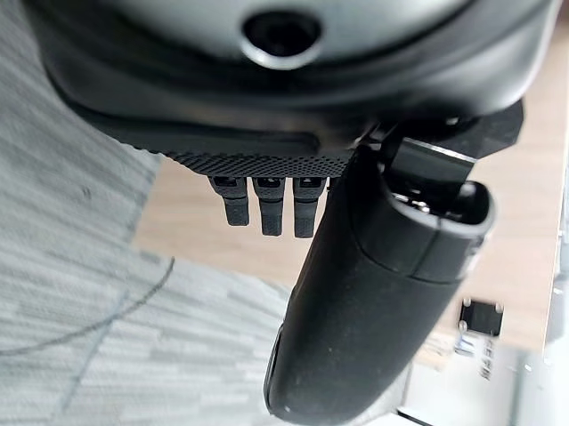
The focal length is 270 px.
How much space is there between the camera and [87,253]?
63.8 cm

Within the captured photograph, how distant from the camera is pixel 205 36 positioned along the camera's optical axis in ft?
0.142

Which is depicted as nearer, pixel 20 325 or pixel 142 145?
pixel 142 145

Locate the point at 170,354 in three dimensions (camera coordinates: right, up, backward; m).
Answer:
(-0.353, -0.441, -0.842)

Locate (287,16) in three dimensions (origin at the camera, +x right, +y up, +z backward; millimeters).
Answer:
(0, 29, -41)

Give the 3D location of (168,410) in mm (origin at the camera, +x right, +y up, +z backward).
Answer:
(-368, -631, -856)

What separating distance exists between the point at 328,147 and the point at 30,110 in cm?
70.7

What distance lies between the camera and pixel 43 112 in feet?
1.815

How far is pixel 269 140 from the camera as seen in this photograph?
0.060 meters

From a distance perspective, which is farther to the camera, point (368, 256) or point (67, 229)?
point (67, 229)

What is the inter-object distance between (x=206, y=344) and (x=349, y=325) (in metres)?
1.036

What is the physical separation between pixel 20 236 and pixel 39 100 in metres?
0.263

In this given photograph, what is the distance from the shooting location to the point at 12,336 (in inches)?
21.34

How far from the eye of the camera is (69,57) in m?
0.048

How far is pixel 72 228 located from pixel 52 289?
0.135 metres

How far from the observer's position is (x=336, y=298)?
59 millimetres

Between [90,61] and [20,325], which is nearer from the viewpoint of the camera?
[90,61]

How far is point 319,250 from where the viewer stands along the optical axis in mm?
63

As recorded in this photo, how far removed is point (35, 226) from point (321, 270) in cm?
70.7

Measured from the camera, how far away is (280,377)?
0.077 metres

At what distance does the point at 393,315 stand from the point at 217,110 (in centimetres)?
5.4
